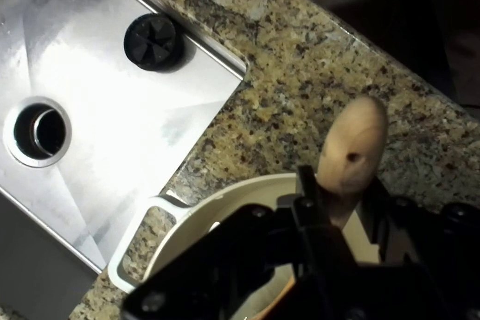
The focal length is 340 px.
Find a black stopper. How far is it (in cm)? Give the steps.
Position in the image: (152, 42)
Edge pixels: (123, 45), (182, 38)
Apparent size = √((182 − 123)² + (45 − 38)²) = 59 px
Real size ≈ 8.7 cm
Depth = focal length × real size / apparent size = 340 × 8.7 / 59 = 50.1 cm
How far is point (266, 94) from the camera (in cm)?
34.9
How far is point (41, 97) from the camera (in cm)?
54.5
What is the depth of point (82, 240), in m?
0.537
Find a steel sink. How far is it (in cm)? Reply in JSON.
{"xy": [115, 119], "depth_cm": 53.5}
